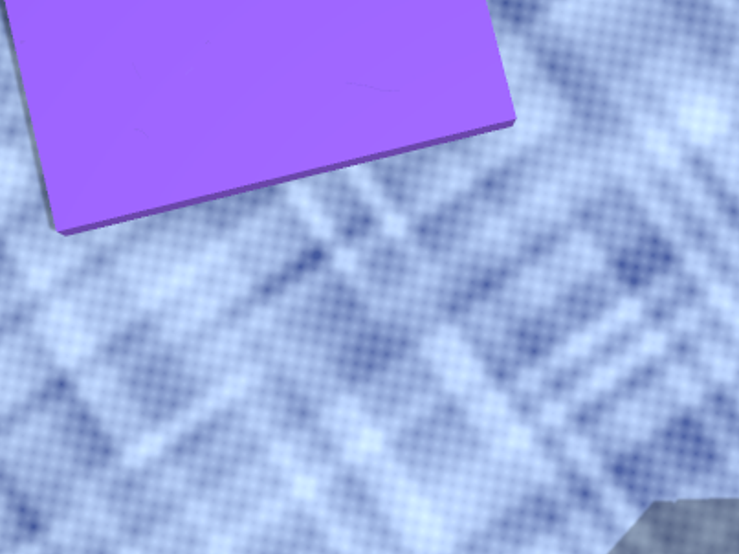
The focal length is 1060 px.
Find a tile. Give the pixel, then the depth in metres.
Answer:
[237, 28], 0.119 metres

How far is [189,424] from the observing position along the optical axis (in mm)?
118

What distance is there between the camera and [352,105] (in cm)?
11.8

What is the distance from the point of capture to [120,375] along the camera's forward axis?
0.12 m

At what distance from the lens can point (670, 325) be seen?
119 mm

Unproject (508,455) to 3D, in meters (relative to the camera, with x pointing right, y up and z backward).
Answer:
(0.016, -0.020, -0.118)

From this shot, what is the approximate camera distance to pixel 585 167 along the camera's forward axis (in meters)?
0.12

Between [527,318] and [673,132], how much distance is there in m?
0.03

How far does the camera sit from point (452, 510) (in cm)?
11.7

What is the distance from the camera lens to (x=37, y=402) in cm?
11.9

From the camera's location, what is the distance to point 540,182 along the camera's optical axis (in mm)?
121

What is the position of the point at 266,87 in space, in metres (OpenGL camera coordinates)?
(-0.011, 0.021, -0.119)
